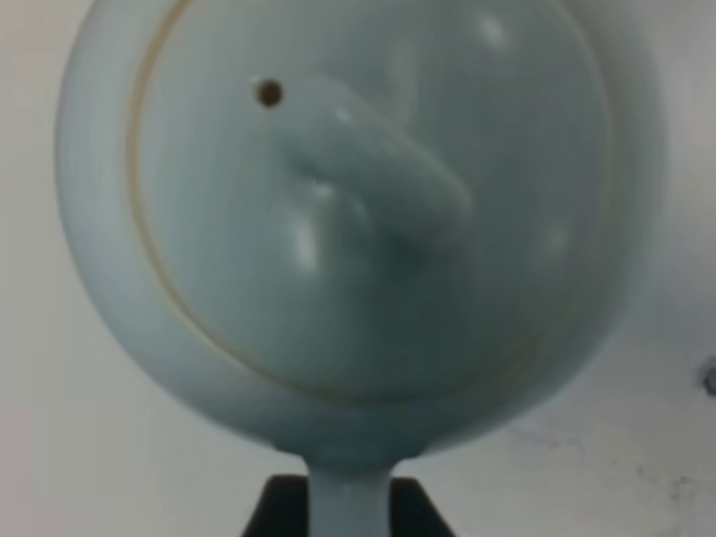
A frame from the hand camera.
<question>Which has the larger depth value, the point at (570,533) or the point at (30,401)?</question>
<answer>the point at (30,401)</answer>
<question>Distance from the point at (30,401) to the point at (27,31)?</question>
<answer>12.5 centimeters</answer>
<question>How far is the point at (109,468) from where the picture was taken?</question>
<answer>29.6 centimeters</answer>
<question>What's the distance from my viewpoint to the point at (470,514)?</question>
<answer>27.6 centimeters</answer>
